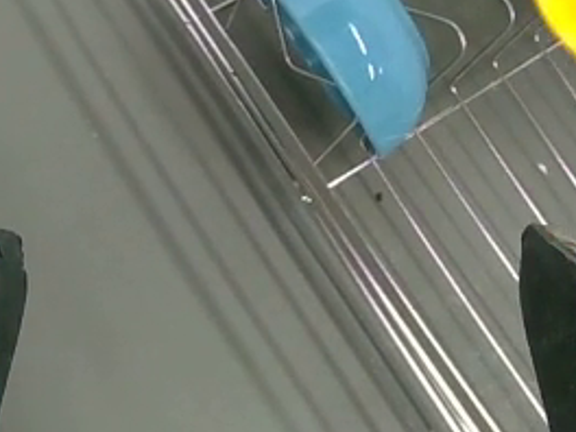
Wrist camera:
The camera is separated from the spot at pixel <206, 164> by 43.9 cm.
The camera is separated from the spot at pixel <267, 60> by 45.7 cm.
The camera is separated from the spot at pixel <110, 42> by 44.4 cm.
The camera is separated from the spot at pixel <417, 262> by 44.7 cm.
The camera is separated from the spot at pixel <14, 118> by 42.6 cm.
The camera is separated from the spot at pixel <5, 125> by 42.5 cm.
